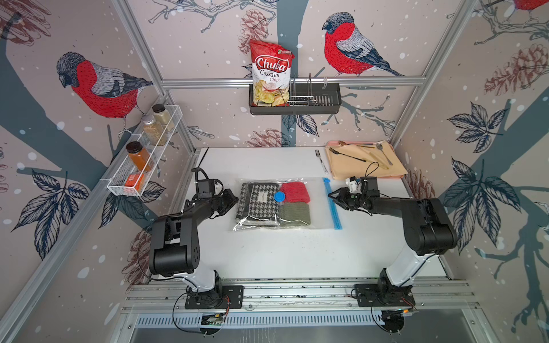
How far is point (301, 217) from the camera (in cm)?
90.8
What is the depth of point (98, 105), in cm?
65.9
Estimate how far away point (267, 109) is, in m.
0.911
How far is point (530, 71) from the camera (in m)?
0.567
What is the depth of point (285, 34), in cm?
84.9
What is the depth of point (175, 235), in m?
0.512
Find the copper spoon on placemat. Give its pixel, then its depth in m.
(341, 143), 1.241 m
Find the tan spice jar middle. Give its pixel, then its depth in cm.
(153, 130), 76.1 cm
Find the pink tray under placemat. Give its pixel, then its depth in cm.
(329, 143), 126.7 cm
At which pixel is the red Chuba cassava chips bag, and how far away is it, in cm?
(271, 62), 79.7 cm
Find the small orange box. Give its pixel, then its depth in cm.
(133, 180), 68.2 cm
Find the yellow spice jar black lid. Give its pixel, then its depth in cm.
(161, 115), 81.9 cm
